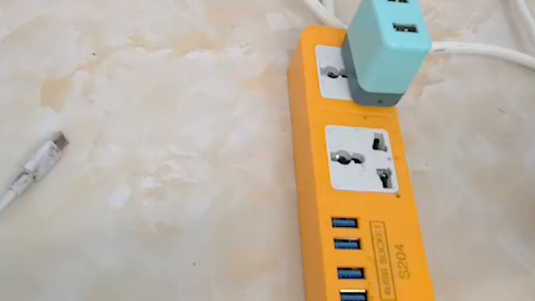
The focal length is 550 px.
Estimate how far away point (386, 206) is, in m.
0.256
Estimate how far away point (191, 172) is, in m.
0.277
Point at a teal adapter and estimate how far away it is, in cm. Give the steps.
Pixel: (387, 46)
Opposite edges: (348, 26), (421, 65)
Apparent size = √((421 - 348)² + (65 - 26)²) = 83 px
True size ≈ 4.2 cm
Depth = focal length × true size / apparent size = 550 × 4.2 / 83 = 27.8 cm
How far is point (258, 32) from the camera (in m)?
0.338
